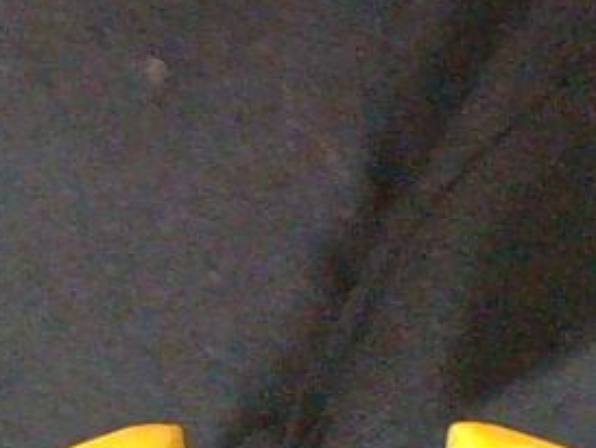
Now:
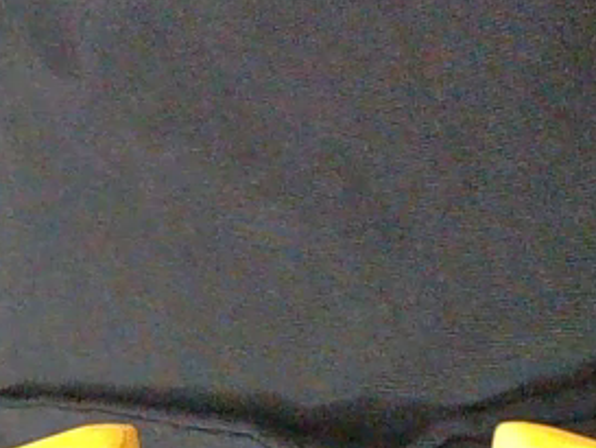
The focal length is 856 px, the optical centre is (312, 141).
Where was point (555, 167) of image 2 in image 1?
[120, 292]
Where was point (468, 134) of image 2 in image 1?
[43, 278]
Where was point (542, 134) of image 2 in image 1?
[101, 266]
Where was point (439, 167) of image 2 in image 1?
[30, 312]
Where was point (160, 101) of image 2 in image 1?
out of view
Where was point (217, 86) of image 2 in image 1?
out of view
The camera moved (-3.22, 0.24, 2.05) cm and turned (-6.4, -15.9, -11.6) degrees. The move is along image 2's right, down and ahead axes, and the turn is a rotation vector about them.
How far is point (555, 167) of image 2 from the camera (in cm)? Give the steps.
Same point in image 1: (120, 292)
Lens distortion: small
Without the rotation = (120, 292) rotated by (6.4, 15.9, 11.6) degrees = (344, 176)
Disparity in x = 344 - 555 = -211 px
Pixels from centre = 344 - 312 = 32 px
Depth = (focal length · move right - pixels from centre · move ahead) / disparity = (856 · (-3.22) - 32 · 2.05) / (-211) = (-2756.32 - 65.6) / (-211) = -2821.92 / (-211) = 13.4 cm
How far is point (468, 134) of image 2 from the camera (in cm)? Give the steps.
Same point in image 1: (43, 278)
Lens distortion: small
Without the rotation = (43, 278) rotated by (6.4, 15.9, 11.6) degrees = (278, 147)
Disparity in x = 278 - 468 = -190 px
Pixels from centre = 278 - 312 = -34 px
Depth = (focal length · move right - pixels from centre · move ahead) / disparity = (856 · (-3.22) - (-34) · 2.05) / (-190) = (-2756.32 - (-69.7)) / (-190) = -2686.62 / (-190) = 14.1 cm
